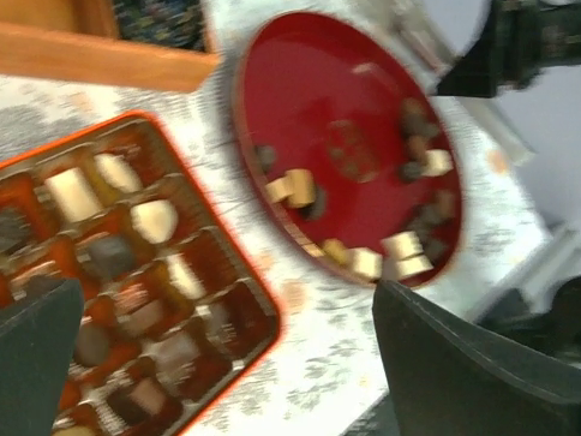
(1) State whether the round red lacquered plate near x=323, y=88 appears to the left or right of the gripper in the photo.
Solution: Right
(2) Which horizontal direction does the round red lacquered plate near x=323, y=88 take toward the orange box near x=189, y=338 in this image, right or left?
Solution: Left
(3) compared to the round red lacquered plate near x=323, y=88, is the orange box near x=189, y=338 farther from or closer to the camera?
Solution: Closer
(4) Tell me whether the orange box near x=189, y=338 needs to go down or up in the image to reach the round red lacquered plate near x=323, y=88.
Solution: Up
